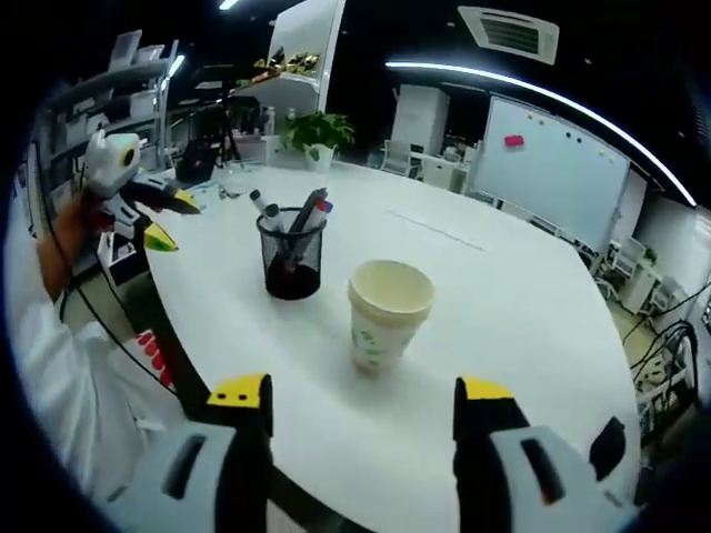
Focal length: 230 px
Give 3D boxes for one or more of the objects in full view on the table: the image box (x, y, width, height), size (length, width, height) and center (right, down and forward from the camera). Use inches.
white paper cup: [349, 260, 85, 112]; [2.6, 2.4, 3.8]; [1.0, 2.2, 8.5] in

